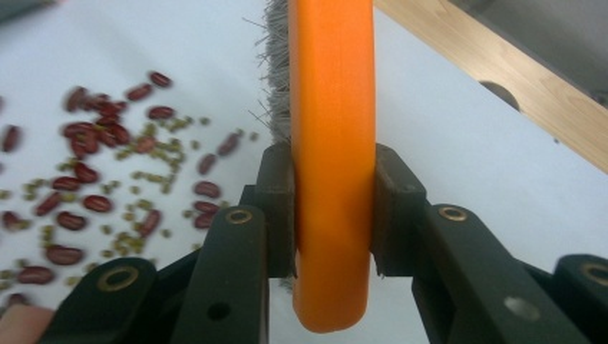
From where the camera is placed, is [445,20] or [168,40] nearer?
[168,40]

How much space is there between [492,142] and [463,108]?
0.110 ft

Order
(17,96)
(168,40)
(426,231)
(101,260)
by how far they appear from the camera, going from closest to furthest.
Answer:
1. (426,231)
2. (101,260)
3. (17,96)
4. (168,40)

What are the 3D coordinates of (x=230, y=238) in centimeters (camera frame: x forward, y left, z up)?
(6.4, 1.5, -1.4)

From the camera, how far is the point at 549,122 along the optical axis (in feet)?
0.892

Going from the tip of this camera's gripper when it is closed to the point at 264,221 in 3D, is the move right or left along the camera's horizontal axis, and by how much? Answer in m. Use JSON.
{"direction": "left", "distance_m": 0.018}

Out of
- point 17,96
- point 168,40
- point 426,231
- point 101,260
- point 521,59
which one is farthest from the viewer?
point 521,59

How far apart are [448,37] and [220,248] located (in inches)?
12.46

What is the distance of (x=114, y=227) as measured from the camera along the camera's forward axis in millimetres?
164

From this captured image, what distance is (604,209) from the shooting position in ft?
0.743

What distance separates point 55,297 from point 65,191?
5.4cm

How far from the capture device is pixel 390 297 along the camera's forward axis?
17.5cm

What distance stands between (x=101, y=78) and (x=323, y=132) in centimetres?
18.9

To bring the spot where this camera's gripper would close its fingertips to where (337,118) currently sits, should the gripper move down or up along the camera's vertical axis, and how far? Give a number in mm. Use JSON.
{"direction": "up", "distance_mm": 19}

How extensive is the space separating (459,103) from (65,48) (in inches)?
11.08

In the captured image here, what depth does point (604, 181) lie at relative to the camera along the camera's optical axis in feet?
0.779

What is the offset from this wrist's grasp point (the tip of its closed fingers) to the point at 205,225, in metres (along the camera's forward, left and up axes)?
(0.059, 0.063, -0.023)

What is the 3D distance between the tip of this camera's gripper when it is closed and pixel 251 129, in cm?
10.4

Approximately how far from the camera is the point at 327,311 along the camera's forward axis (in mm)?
82

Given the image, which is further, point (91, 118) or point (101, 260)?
point (91, 118)

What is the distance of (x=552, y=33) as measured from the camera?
1.147 meters

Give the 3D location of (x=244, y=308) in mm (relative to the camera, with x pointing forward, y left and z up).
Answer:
(48, 9, -21)

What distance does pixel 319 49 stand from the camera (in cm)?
7.0

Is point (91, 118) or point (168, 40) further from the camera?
point (168, 40)

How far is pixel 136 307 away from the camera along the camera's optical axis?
5.2 centimetres

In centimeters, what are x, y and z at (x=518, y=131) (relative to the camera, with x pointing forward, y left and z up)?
(24.2, -16.8, 3.2)

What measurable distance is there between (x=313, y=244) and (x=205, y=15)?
218 millimetres
